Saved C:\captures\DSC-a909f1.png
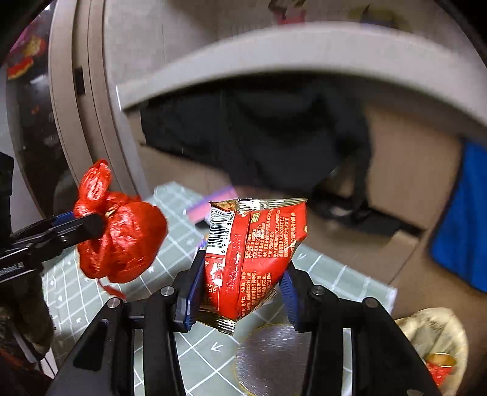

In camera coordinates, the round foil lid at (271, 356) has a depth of 17.7 cm.
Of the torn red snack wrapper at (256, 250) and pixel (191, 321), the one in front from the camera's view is pixel (191, 321).
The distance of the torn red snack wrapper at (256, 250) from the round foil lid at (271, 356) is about 18.4 cm.
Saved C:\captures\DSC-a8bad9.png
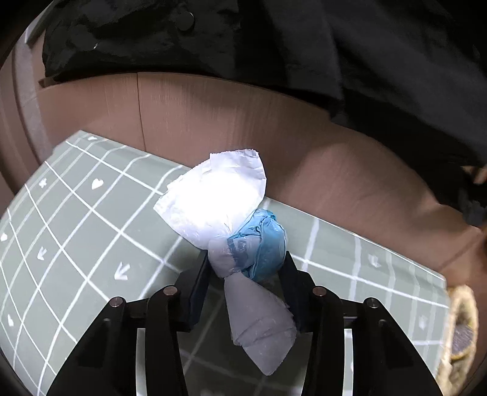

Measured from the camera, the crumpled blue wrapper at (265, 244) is 10.6 cm away.
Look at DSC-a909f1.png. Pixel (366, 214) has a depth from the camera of 20.9 cm.
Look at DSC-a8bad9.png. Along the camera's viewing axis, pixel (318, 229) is 15.9 cm out.
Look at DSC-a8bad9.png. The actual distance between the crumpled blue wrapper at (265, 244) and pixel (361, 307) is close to 6.5 cm.
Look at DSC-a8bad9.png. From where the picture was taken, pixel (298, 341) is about 9.9 cm away.
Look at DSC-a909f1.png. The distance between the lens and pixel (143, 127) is 54.1 cm.
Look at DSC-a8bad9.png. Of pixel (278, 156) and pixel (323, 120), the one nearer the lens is pixel (323, 120).
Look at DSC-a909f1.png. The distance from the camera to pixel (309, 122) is 20.5 cm.
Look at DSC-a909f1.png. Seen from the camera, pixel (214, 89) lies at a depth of 27.7 cm.
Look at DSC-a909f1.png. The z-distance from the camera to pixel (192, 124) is 34.7 cm.
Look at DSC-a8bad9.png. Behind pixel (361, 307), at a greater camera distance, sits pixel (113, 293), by 3.1 cm.
